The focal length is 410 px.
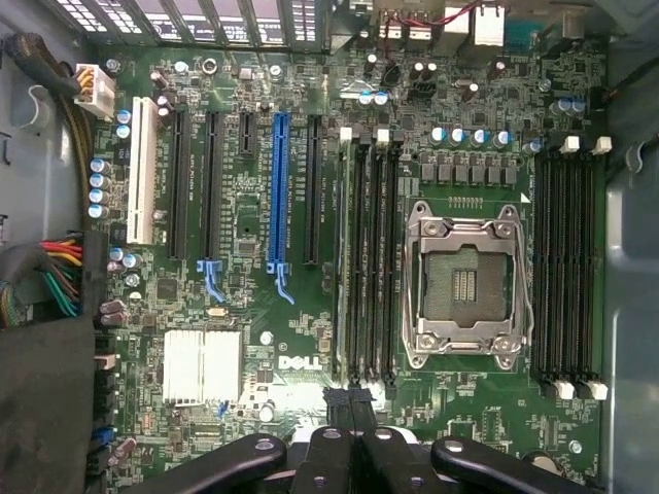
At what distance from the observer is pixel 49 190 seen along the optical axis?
0.220 m

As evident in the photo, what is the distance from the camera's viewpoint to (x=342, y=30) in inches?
9.72

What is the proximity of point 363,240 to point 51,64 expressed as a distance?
18.8cm

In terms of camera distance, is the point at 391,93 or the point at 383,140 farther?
the point at 391,93

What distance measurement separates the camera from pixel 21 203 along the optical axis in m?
0.200

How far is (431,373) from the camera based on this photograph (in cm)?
25.0

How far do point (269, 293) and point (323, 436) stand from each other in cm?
15.6

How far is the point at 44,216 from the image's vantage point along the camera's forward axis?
21.7 cm

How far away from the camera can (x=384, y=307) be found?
249 millimetres

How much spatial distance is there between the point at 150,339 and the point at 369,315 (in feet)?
0.439

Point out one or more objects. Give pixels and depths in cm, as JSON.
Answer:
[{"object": "ram", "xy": [345, 258], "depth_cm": 24.7}, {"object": "socket", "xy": [469, 283], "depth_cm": 25.0}]

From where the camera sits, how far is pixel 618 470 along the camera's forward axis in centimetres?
24.1

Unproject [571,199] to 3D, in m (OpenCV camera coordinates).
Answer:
(0.152, -0.033, 0.251)

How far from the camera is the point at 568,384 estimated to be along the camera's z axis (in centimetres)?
23.6

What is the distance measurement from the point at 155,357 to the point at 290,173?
0.140m

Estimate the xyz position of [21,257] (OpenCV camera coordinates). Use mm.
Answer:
(-141, 3, 184)
